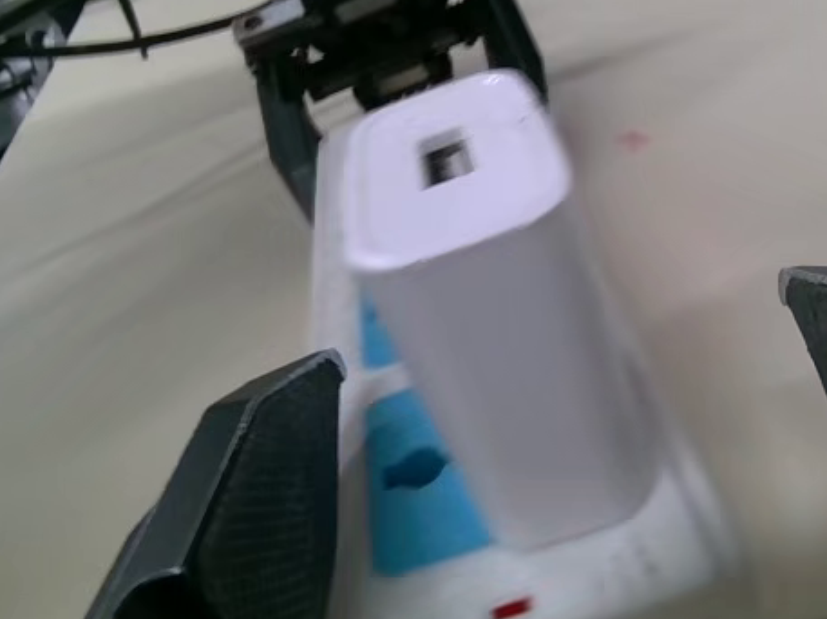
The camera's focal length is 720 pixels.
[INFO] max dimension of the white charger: 6.5 cm
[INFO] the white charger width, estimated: 2.3 cm
